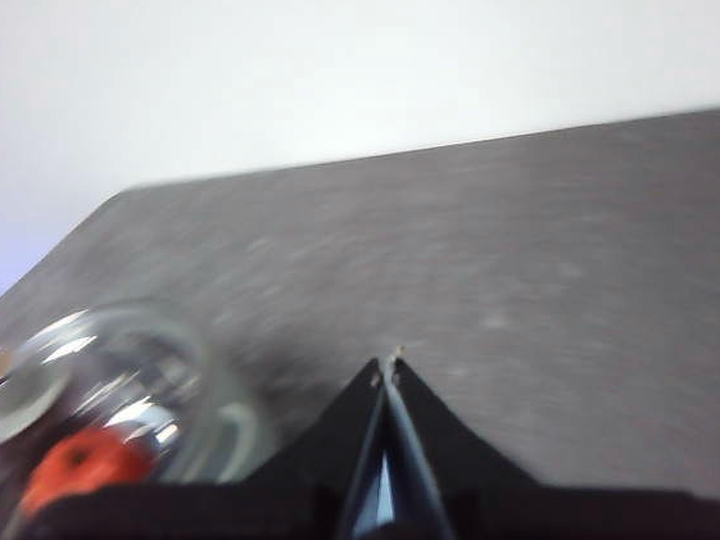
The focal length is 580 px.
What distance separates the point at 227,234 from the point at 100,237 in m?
0.266

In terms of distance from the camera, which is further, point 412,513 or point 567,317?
point 567,317

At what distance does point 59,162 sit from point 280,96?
50.7 centimetres

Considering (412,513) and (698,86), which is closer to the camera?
(412,513)

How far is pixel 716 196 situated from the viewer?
536 mm

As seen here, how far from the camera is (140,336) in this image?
0.472m

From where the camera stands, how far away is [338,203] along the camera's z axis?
776 mm

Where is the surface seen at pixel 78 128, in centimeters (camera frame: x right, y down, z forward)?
(-48.3, -24.4, 102.2)

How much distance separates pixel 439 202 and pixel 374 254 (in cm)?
10.9

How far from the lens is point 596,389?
1.404 ft

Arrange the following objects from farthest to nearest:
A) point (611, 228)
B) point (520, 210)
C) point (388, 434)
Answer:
point (520, 210), point (611, 228), point (388, 434)

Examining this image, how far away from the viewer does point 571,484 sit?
0.382 m

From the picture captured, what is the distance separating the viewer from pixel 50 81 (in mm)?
970

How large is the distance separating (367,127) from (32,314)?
0.533 meters

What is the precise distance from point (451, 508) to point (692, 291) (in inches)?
18.58

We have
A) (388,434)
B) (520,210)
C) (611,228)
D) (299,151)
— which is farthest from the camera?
(299,151)

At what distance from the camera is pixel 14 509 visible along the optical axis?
46.3cm

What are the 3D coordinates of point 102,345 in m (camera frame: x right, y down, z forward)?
(-0.209, 0.061, 0.482)

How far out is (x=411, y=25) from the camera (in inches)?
27.92

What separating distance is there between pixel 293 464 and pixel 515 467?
32mm

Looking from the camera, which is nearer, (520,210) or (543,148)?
(520,210)

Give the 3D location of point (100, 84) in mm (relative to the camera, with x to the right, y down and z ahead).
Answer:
(-411, -296, 940)

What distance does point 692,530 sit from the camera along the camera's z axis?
0.171 ft
